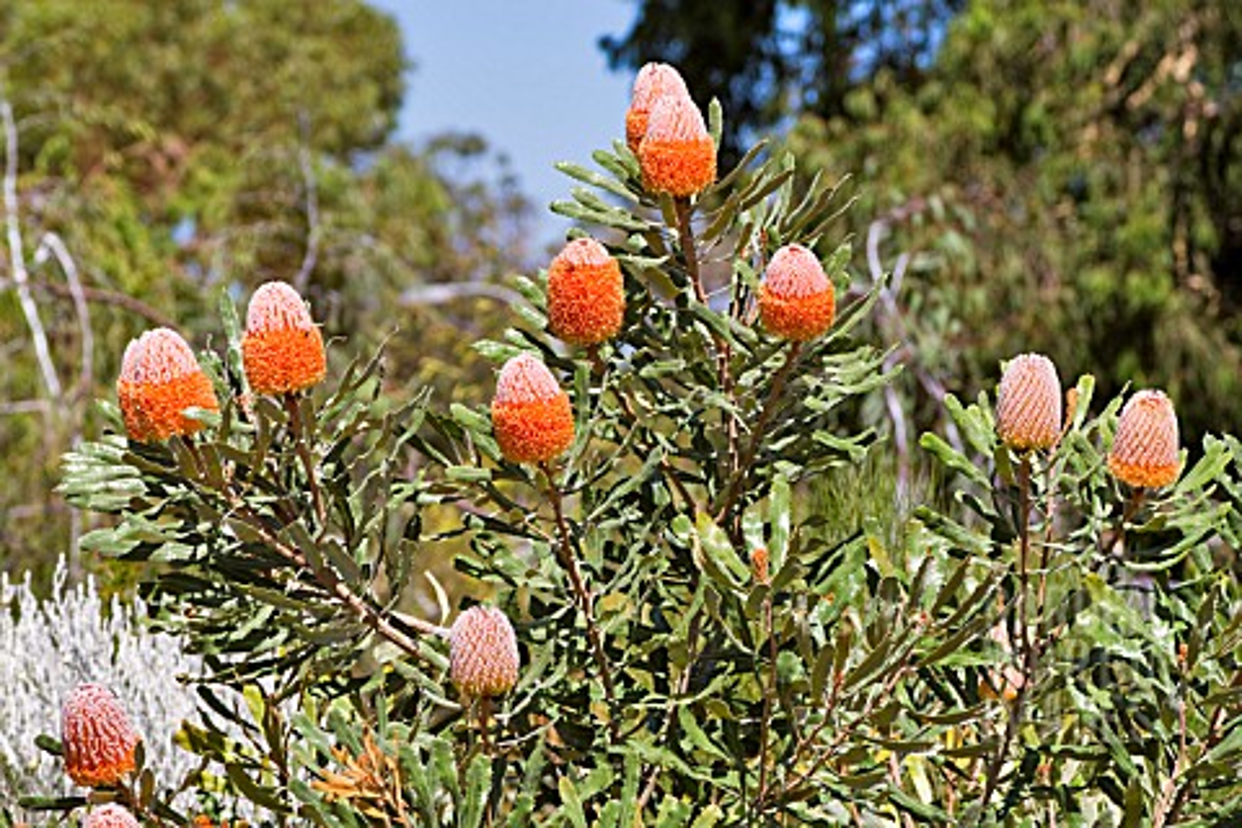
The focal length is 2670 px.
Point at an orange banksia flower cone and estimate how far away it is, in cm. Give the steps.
Location: (161, 386)
Edges: (159, 329), (164, 438)
Size in pixels = sqrt((164 - 159)^2 + (438 - 329)^2) = 109 px
Actual size: about 9.3 cm
Depth = focal length * actual size / size in pixels = 2670 * 9.3 / 109 = 227.8 cm
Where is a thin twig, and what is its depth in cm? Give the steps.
Location: (583, 599)
Edges: (544, 464), (614, 741)
Size in pixels = sqrt((614 - 544)^2 + (741 - 464)^2) = 286 px
Actual size: about 25.0 cm
Depth = focal length * actual size / size in pixels = 2670 * 25.0 / 286 = 233.4 cm
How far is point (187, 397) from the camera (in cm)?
228.8
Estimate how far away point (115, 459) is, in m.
2.37
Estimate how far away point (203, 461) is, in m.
2.28
